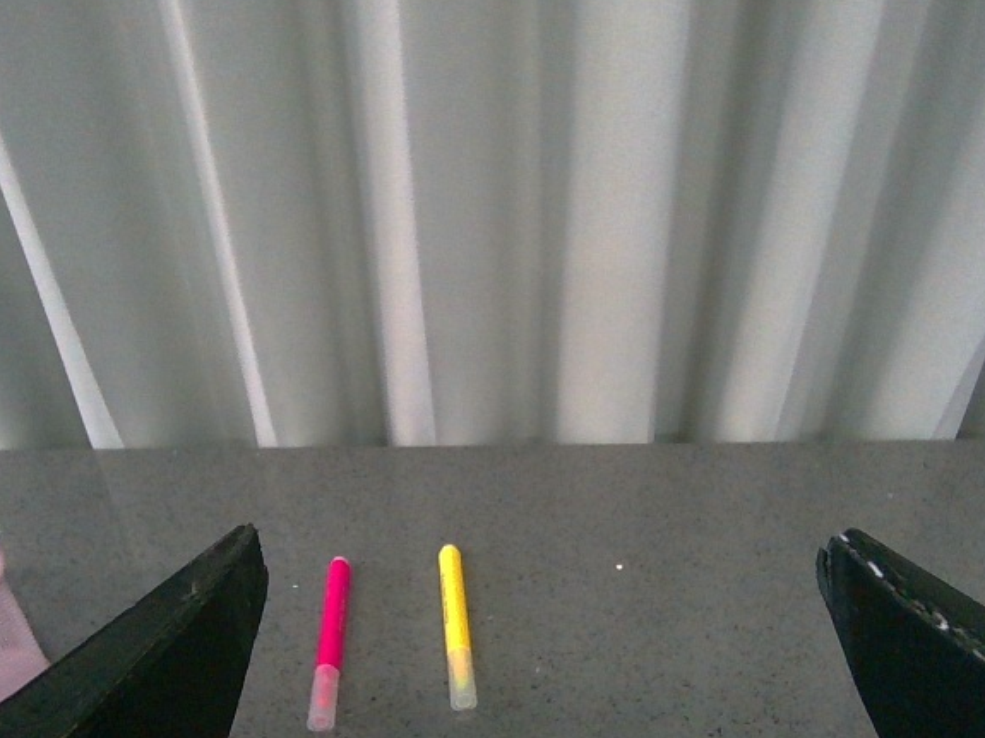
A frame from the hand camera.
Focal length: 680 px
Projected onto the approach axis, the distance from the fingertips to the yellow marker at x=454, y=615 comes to 24 centimetres.
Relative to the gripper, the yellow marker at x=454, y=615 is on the left.
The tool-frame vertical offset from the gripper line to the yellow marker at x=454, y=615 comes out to 28 centimetres down.
